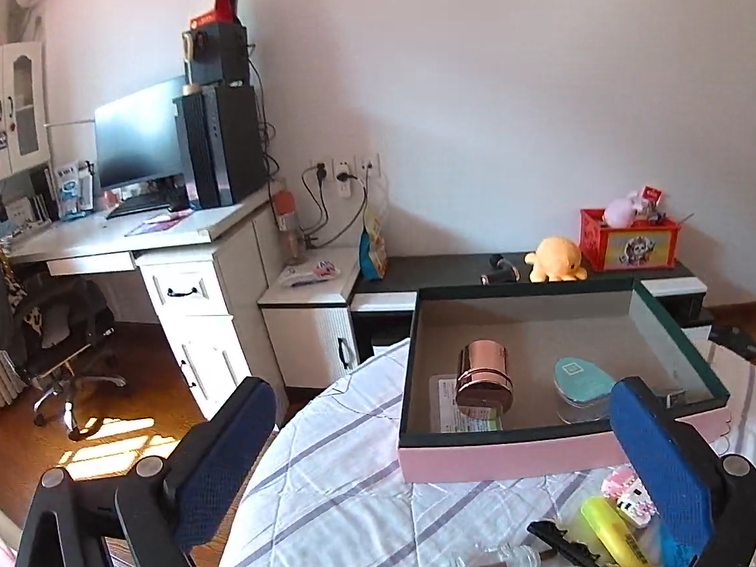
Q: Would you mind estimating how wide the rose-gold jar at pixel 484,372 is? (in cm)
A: 4.2
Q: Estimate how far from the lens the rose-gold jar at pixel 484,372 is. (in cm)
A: 30.2
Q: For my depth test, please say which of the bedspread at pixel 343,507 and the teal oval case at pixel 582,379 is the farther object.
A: teal oval case
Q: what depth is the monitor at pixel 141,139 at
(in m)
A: 1.148
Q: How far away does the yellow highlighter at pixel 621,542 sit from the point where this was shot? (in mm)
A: 202
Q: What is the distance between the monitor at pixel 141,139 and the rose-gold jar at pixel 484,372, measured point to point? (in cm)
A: 152.6
